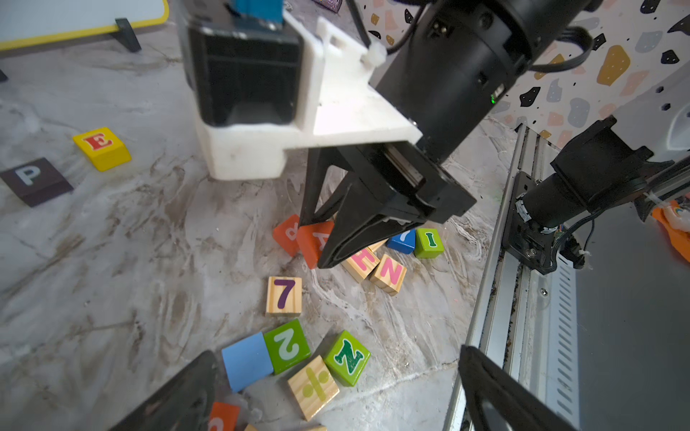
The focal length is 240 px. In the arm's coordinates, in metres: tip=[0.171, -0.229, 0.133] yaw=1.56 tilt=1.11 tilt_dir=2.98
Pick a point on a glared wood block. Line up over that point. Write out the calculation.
Glared wood block: pixel (284, 295)
Where the gripper would land: (299, 384)
Error right in the picture ≈ -0.020 m
Error up in the picture ≈ 0.061 m
Picture right, in the arm's axes = (cos(yaw), sin(yaw)) = (cos(1.56), sin(1.56)) = (0.011, 1.000)
Picture up, in the arm's axes = (-sin(yaw), cos(yaw)) = (-1.000, 0.011)
Move = error right × picture right + error up × picture up = -0.020 × (0.011, 1.000) + 0.061 × (-1.000, 0.011) = (-0.061, -0.019) m
New position = tip + move = (0.171, -0.229) + (-0.061, -0.019) = (0.110, -0.248) m
Length of the move = √((-0.061)² + (-0.019)²) = 0.064 m
Lined up to begin with (within 0.02 m)? 0.064 ≥ 0.02, so no
